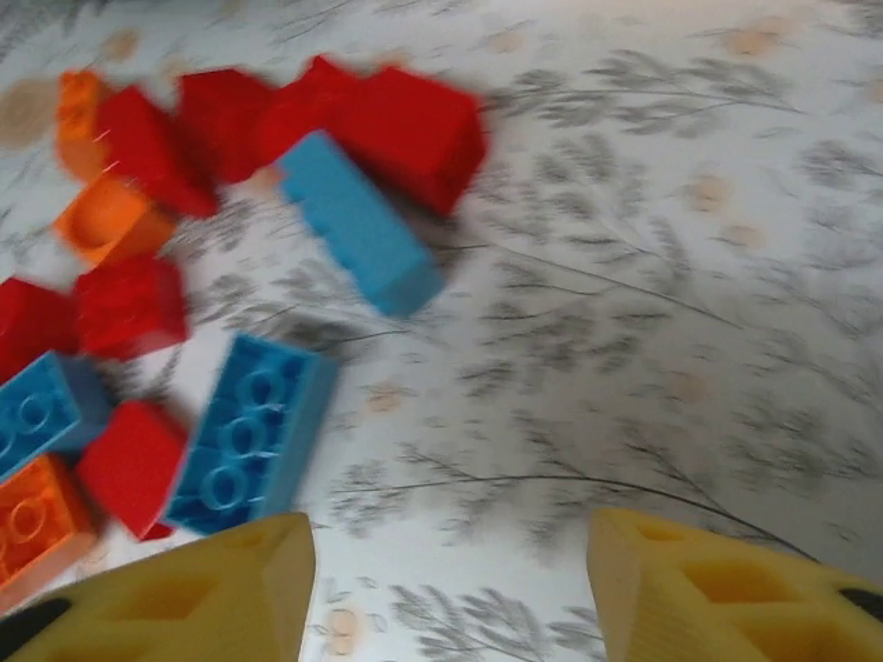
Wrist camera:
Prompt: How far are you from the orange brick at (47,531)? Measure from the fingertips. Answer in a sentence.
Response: The orange brick at (47,531) is located 0.160 m from the end effector's fingertips.

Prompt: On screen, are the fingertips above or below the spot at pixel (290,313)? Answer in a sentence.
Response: The fingertips appear below the spot at pixel (290,313) in the image.

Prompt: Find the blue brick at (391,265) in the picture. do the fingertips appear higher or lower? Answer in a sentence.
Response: The fingertips are lower in the picture.

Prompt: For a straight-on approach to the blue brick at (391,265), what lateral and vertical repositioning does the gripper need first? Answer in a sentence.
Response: To aim the arm at the blue brick at (391,265), jog it 0.017 m left and 0.020 m up.

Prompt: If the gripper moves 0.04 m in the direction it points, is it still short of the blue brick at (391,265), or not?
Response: Yep.

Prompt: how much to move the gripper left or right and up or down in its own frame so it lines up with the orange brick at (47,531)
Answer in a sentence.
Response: Aligning the claw with the orange brick at (47,531) in the end effector's frame takes 0.133 m left and 0.063 m down.

